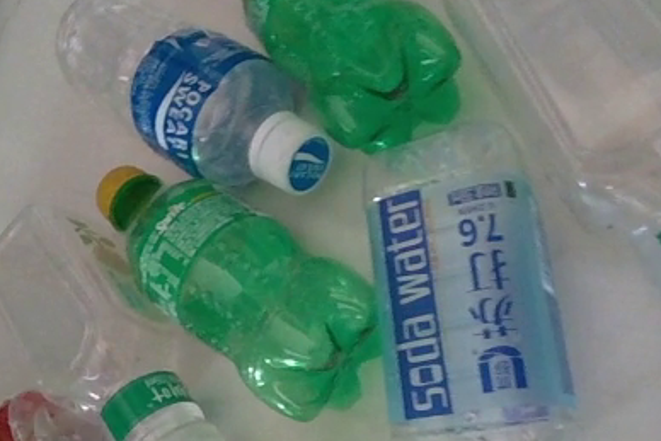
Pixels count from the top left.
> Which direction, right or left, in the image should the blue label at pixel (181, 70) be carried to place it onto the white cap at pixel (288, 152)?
right
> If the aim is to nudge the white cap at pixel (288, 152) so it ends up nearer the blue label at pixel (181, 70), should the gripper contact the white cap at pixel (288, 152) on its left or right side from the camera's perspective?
right
